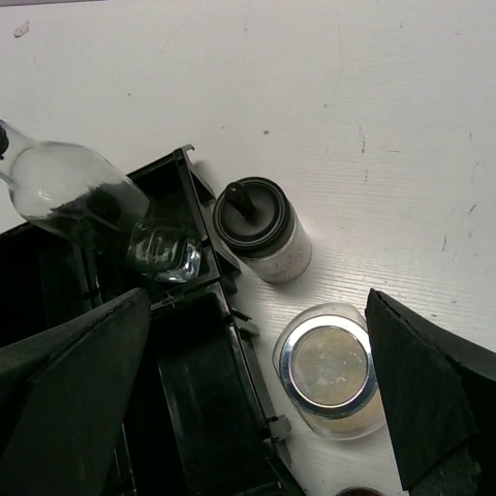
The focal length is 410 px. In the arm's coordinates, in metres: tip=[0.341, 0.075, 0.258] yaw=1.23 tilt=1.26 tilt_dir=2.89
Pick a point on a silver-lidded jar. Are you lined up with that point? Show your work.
Silver-lidded jar: at (331, 372)
Spot straight below the gripper: (314, 349)
Gap right in the image ≈ 0.010 m
Gap up in the image ≈ -0.017 m
Image right, in the arm's axes = (cos(yaw), sin(yaw)) = (cos(1.23), sin(1.23)) = (0.334, 0.942)
Image up, in the arm's axes = (-sin(yaw), cos(yaw)) = (-0.942, 0.334)
Move = gap right × image right + gap up × image up = 0.010 × (0.334, 0.942) + (-0.017) × (-0.942, 0.334) = (0.019, 0.004) m
New position = tip + move = (0.341, 0.075) + (0.019, 0.004) = (0.360, 0.079) m
Length of the move = √(0.019² + 0.004²) = 0.019 m
Lined up (within 0.02 m)? 0.019 < 0.02, so yes
